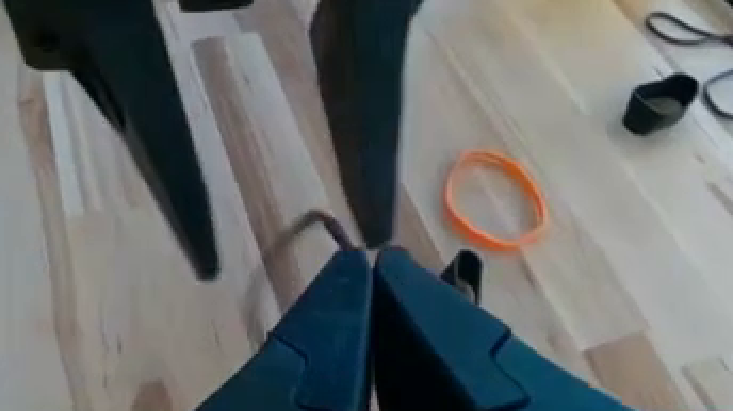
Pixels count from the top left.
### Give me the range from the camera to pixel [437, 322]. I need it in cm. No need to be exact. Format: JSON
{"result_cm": 8}

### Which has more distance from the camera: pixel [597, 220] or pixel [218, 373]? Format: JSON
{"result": "pixel [597, 220]"}

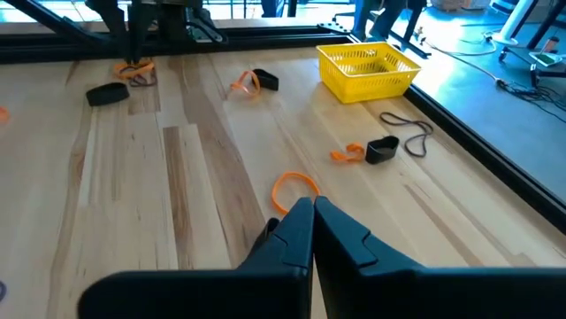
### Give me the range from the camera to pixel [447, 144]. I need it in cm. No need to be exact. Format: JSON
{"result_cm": 42}

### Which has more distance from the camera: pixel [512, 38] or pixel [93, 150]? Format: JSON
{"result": "pixel [512, 38]"}

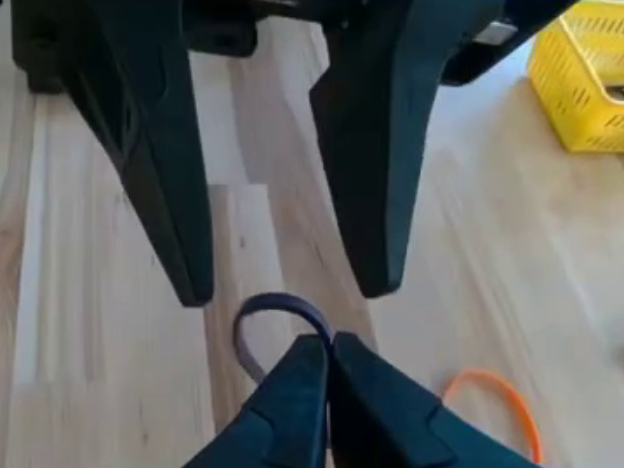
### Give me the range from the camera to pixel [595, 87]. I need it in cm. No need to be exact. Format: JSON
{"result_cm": 38}

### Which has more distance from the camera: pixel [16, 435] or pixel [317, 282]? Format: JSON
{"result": "pixel [317, 282]"}

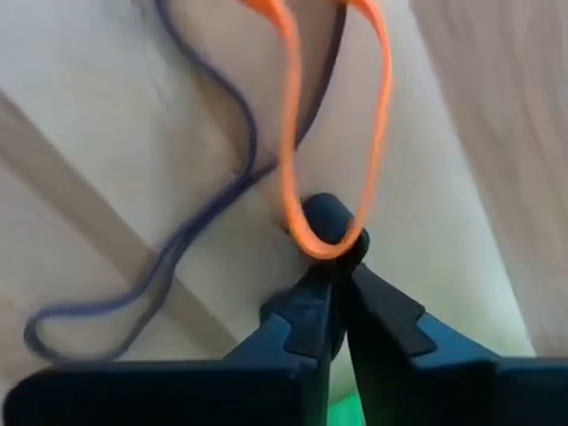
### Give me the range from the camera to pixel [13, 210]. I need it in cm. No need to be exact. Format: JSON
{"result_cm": 10}

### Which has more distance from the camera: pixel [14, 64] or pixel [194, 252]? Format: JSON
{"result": "pixel [194, 252]"}

